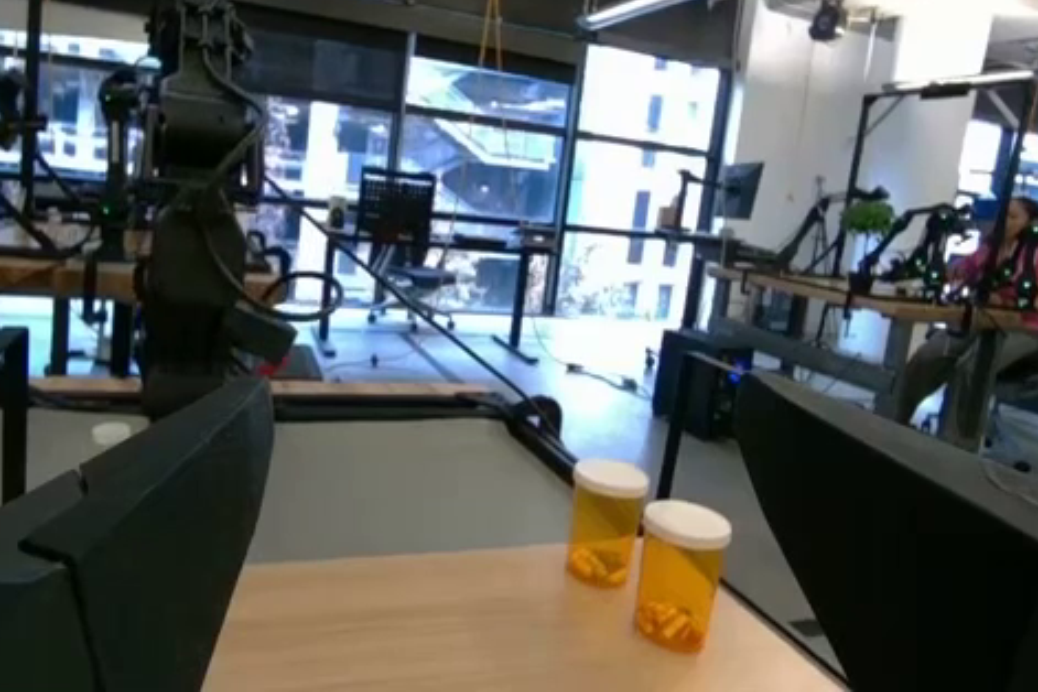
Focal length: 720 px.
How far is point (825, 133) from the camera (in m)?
4.35
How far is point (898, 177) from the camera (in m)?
3.53
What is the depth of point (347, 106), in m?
4.23
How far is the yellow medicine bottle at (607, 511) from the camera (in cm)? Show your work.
True size ≈ 7.8 cm
Edge pixels: (602, 587), (611, 462)
Size in pixels = sqrt((611 - 602)^2 + (587 - 462)^2) = 125 px
Depth = focal length * true size / size in pixels = 720 * 7.8 / 125 = 44.9 cm
